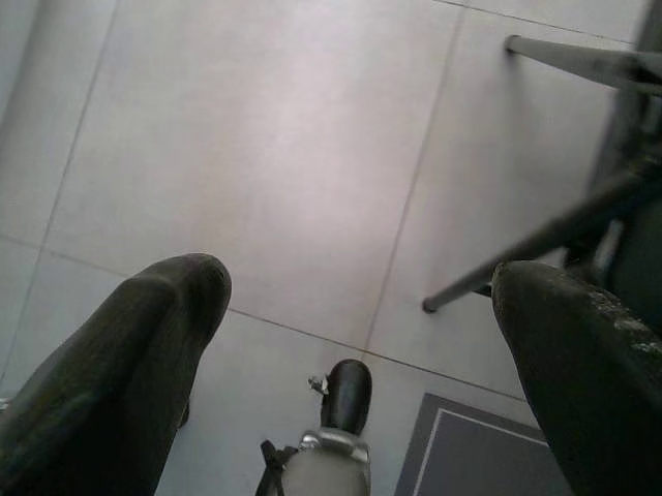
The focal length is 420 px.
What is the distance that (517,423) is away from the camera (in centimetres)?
61.5

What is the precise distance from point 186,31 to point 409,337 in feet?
2.008

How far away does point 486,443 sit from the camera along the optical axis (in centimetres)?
62.4

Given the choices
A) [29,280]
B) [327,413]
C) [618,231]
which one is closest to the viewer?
[618,231]

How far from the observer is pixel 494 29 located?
64.6 cm

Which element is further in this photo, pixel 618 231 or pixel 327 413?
pixel 327 413

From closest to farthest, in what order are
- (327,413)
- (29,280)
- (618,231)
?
(618,231) < (327,413) < (29,280)

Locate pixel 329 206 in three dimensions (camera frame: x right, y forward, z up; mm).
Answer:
(-3, 655, 58)

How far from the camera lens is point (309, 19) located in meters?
0.673

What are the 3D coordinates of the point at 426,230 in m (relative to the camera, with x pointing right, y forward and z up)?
(0.145, 0.640, 0.019)

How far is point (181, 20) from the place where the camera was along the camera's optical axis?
27.28 inches

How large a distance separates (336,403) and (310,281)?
0.597 ft

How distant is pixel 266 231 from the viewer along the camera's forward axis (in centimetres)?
66.1

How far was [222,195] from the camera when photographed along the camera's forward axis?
2.200 ft

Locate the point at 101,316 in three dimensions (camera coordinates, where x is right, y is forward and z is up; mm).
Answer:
(-37, 68, -12)

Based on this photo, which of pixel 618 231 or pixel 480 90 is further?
pixel 480 90

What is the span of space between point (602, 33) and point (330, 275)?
554 millimetres

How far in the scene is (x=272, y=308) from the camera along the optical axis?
25.77 inches

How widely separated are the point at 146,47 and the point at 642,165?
731 mm

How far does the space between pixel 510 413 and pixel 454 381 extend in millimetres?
93

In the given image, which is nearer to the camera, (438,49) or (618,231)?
(618,231)

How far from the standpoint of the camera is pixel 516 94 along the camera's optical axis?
2.090ft

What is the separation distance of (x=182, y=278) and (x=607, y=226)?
0.866 ft
